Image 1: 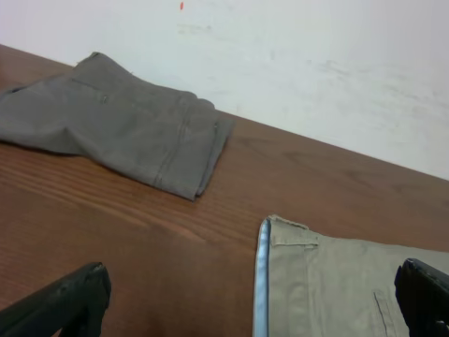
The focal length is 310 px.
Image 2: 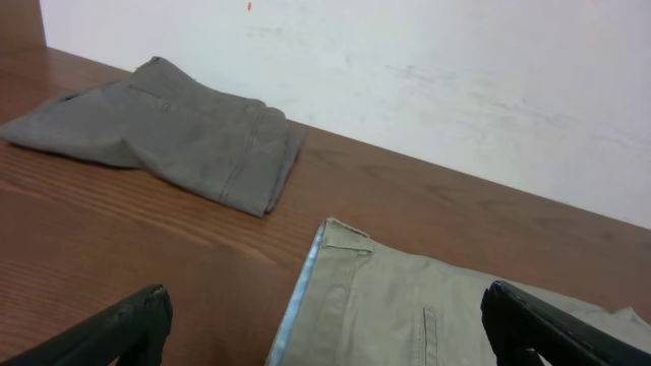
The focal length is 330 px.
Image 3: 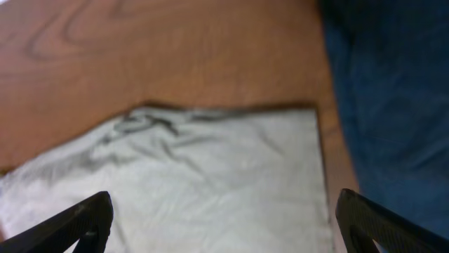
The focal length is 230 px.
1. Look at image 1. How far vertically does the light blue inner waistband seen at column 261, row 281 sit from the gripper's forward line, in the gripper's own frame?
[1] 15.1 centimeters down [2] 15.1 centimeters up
[1] 15.1 centimeters down
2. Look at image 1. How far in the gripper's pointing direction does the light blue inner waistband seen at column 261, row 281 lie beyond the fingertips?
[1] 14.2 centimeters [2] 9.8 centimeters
[1] 14.2 centimeters
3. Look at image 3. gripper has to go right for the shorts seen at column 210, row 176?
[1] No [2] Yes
[1] No
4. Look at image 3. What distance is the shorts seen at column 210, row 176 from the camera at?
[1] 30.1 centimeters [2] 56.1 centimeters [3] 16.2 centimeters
[1] 30.1 centimeters
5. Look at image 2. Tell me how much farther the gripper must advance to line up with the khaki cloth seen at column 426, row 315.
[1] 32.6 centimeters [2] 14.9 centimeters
[2] 14.9 centimeters
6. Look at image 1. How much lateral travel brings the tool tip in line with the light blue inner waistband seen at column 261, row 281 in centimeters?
0.7 centimeters right
